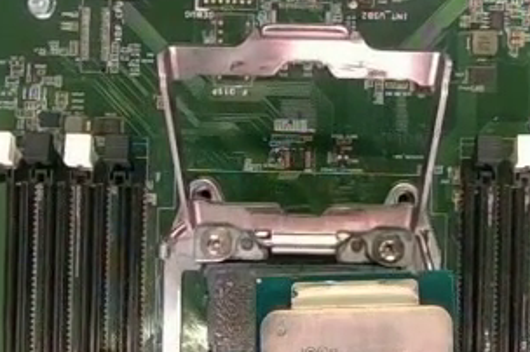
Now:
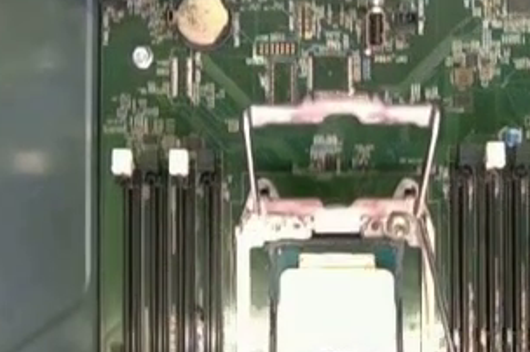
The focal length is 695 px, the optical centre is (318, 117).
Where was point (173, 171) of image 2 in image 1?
[71, 163]
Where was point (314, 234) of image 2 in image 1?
[272, 255]
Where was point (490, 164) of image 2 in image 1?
[521, 164]
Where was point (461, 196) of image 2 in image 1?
[477, 207]
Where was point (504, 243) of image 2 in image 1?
out of view
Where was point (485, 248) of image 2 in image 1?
[509, 281]
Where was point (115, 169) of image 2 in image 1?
out of view
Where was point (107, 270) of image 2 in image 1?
out of view
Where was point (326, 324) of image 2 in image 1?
out of view
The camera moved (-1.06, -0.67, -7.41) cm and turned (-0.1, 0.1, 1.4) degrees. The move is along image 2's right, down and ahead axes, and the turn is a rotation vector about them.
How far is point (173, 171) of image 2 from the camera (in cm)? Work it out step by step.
Match in image 1: (71, 163)
Lens distortion: small
With the camera's turn undone = (71, 163) rotated by (0.1, -0.1, -1.4) degrees = (71, 168)
Parallax in x = 71 − 173 = -102 px
Pixels from centre = 71 − 318 = -247 px
Depth = (focal length × move right − pixels from centre × move ahead) ÷ parallax = (695 × (-1.06) − (-247) × (-7.41)) ÷ (-102) = (-736.7 − 1830.27) ÷ (-102) = -2566.97 ÷ (-102) = 25.2 cm
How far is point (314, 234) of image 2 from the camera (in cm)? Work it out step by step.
Match in image 1: (272, 255)
Lens distortion: small
With the camera's turn undone = (272, 255) rotated by (0.1, -0.1, -1.4) degrees = (274, 255)
Parallax in x = 274 − 314 = -40 px
Pixels from centre = 274 − 318 = -44 px
Depth = (focal length × move right − pixels from centre × move ahead) ÷ parallax = (695 × (-1.06) − (-44) × (-7.41)) ÷ (-40) = (-736.7 − 326.04) ÷ (-40) = -1062.74 ÷ (-40) = 26.6 cm
